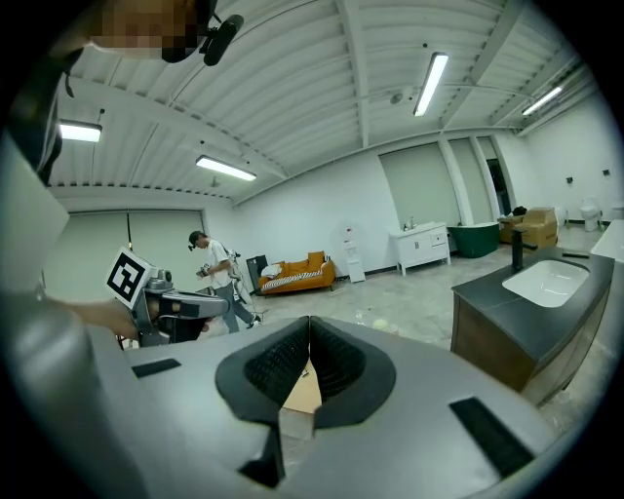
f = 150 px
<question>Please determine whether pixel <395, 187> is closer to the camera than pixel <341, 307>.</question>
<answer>nope</answer>
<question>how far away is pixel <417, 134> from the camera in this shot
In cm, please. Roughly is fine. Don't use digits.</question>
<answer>two hundred twenty-eight centimetres</answer>
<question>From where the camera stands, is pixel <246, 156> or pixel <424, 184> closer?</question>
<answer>pixel <246, 156></answer>
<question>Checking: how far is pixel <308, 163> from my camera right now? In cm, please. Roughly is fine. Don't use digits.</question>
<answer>three hundred twelve centimetres</answer>
